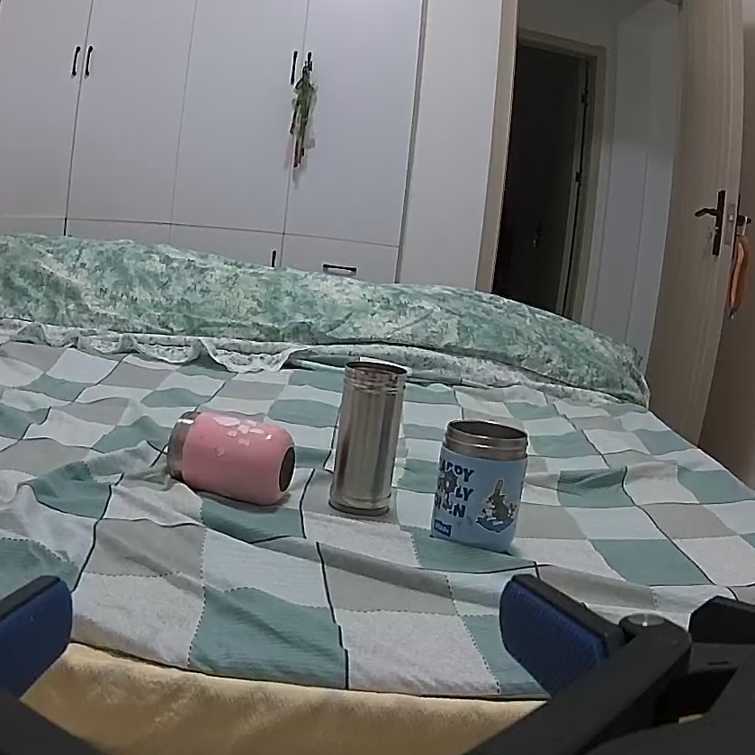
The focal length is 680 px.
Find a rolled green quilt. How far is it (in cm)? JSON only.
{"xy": [255, 301], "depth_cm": 139.3}
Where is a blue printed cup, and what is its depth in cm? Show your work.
Pixel: (479, 484)
Opposite edges: (469, 546), (490, 421)
Span in pixels = √((490 − 469)² + (546 − 421)²) = 127 px
Physical span ≈ 11.8 cm
Depth = focal length × physical span / span in pixels = 680 × 11.8 / 127 = 63.2 cm
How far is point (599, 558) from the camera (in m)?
0.60
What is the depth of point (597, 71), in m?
3.17
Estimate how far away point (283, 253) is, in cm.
245.1
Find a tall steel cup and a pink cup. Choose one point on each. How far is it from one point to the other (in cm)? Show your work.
Tall steel cup: pixel (364, 437), depth ≈ 67.0 cm
Pink cup: pixel (235, 457), depth ≈ 65.6 cm
Offset across the image ≈ 12.9 cm
Depth offset = 67.0 − 65.6 = 1.4 cm
Straight-line distance = √(offset across the image² + depth offset²) = √(12.9² + 1.4²) = 13.0 cm
